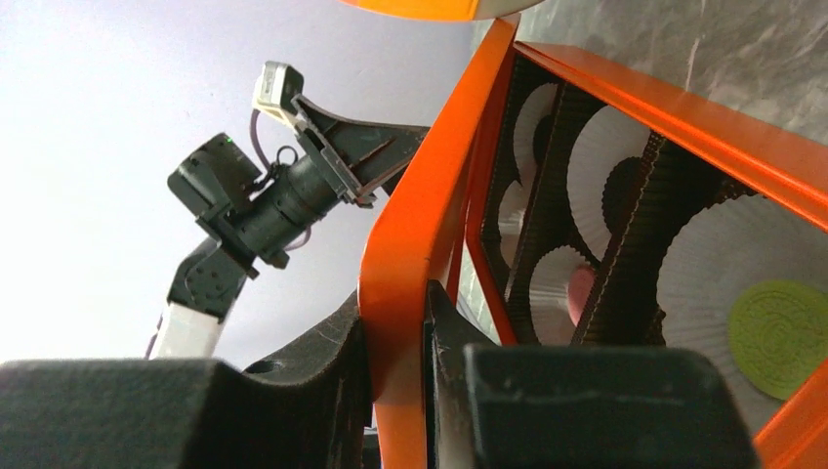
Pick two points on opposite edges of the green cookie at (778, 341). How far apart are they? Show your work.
Actual size ≈ 4.4 cm
Edges: (778, 280), (778, 398)
Apparent size = 398 - 280 = 118 px
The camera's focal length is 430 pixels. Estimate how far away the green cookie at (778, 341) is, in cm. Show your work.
Distance from the camera = focal length * actual size / apparent size = 430 * 4.4 / 118 = 16.0 cm
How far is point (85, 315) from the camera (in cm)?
73.9
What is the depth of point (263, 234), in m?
0.407
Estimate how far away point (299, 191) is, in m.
0.395
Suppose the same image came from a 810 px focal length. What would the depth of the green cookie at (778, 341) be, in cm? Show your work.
Distance from the camera = focal length * actual size / apparent size = 810 * 4.4 / 118 = 30.2 cm
